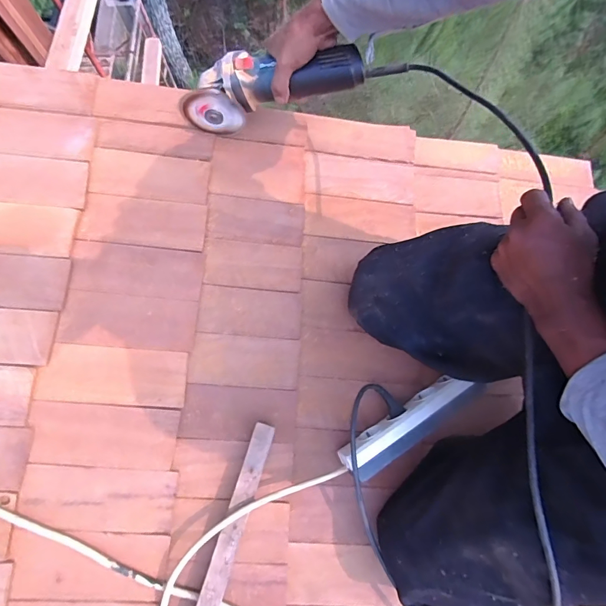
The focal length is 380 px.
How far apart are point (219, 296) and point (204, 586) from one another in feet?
1.284

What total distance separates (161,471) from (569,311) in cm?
53.2

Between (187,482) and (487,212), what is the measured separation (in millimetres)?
672

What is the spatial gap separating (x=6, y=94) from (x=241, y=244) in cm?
43.7

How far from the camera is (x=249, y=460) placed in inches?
20.77

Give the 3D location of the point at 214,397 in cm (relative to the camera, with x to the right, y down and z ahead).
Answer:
(-13.2, 14.1, 56.9)

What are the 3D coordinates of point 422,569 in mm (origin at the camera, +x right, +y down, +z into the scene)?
(143, 317, 452)

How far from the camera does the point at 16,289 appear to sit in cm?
55.1

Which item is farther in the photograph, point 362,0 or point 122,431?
point 122,431

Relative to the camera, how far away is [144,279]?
1.923 feet

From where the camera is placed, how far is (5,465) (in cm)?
49.7

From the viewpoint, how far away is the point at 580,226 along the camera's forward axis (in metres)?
0.380

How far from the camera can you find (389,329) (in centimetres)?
53.1

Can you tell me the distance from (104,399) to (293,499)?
306 mm

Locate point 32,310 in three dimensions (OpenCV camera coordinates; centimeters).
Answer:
(-39.0, 1.1, 54.8)

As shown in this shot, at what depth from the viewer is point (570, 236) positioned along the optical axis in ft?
1.197

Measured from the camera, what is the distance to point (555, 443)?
39.3cm

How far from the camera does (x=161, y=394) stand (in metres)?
0.553

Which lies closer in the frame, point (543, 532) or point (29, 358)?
point (543, 532)

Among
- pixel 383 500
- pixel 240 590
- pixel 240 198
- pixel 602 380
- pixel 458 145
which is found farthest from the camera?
pixel 458 145

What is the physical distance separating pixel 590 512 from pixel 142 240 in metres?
0.642

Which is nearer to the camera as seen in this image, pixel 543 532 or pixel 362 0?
pixel 543 532

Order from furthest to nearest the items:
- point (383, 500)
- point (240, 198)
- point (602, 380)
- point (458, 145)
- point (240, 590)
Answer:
1. point (458, 145)
2. point (240, 198)
3. point (383, 500)
4. point (240, 590)
5. point (602, 380)
